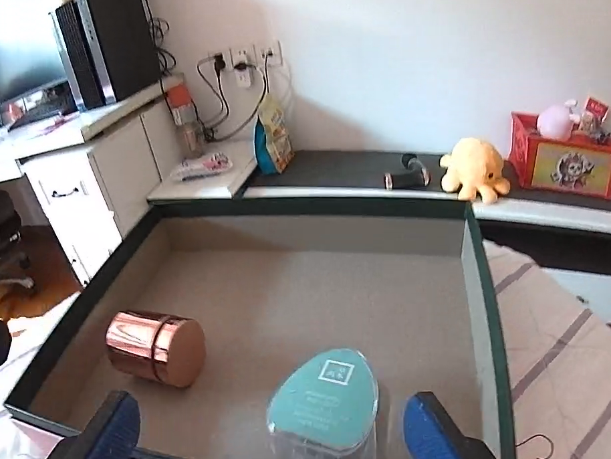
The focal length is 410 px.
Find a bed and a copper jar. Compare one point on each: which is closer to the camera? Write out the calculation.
Bed: pixel (591, 368), depth ≈ 21.3 cm
Copper jar: pixel (157, 348), depth ≈ 24.3 cm
Compare the depths: 21.3 < 24.3
Answer: bed
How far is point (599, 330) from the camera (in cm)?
23.3
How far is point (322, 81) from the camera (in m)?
1.180
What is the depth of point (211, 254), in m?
0.380
